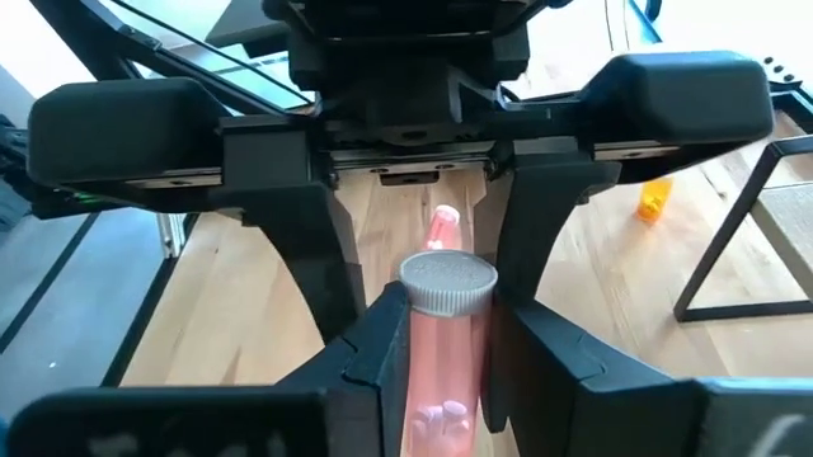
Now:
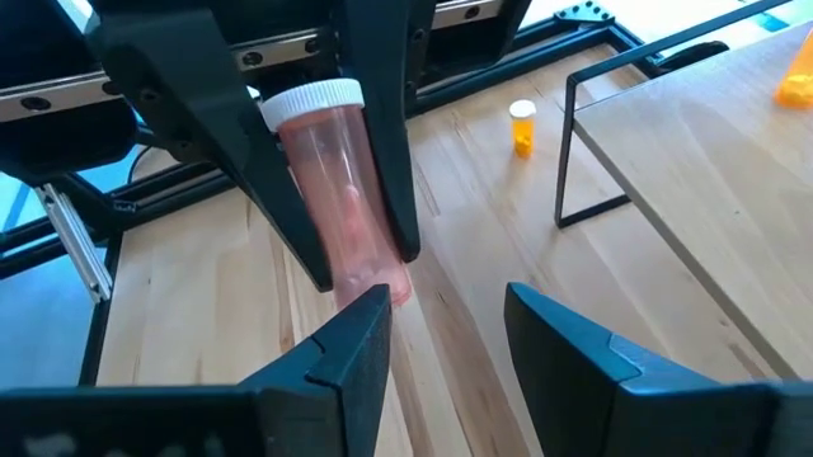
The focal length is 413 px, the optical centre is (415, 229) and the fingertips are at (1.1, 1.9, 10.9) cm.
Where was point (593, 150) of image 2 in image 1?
[773, 240]
